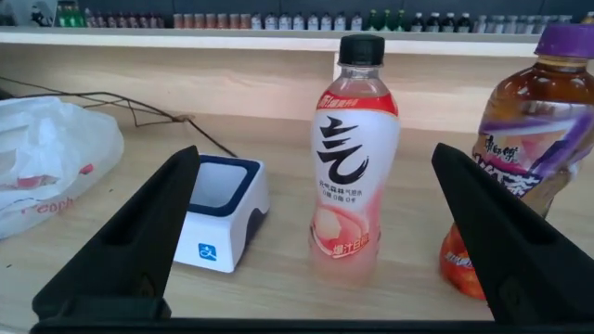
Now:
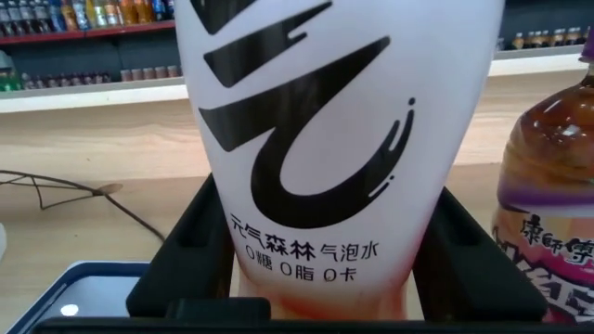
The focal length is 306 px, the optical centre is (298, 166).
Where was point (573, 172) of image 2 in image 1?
[512, 111]
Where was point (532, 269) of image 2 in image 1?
[486, 166]
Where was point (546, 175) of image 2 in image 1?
[500, 113]
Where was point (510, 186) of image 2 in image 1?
[484, 121]
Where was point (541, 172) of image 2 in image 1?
[499, 112]
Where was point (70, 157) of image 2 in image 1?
[155, 88]
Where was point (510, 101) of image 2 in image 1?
hidden
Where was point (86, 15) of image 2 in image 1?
out of view
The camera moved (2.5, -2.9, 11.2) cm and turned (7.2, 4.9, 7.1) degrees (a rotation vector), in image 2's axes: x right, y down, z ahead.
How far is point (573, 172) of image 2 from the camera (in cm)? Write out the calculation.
Same point in image 1: (512, 111)
Lens distortion: small
Corrected for the turn = (512, 111) rotated by (-7.2, -4.9, -7.1) degrees = (466, 129)
Parallax in x = 466 - 573 = -107 px
Pixels from centre = 466 - 298 = 168 px
Depth = (focal length × move right - pixels from centre × move ahead) / parallax = (306 × 2.5 - 168 × 11.2) / (-107) = (765 - 1881.6) / (-107) = -1116.6 / (-107) = 10.4 cm
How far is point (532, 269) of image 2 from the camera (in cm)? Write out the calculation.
Same point in image 1: (486, 166)
Lens distortion: small
Corrected for the turn = (486, 166) rotated by (-7.2, -4.9, -7.1) degrees = (453, 183)
Parallax in y = 183 - 269 = -86 px
Pixels from centre = 183 - 166 = 17 px
Depth = (focal length × move down - pixels from centre × move ahead) / parallax = (306 × (-2.9) - 17 × 11.2) / (-86) = (-887.4 - 190.4) / (-86) = -1077.8 / (-86) = 12.5 cm
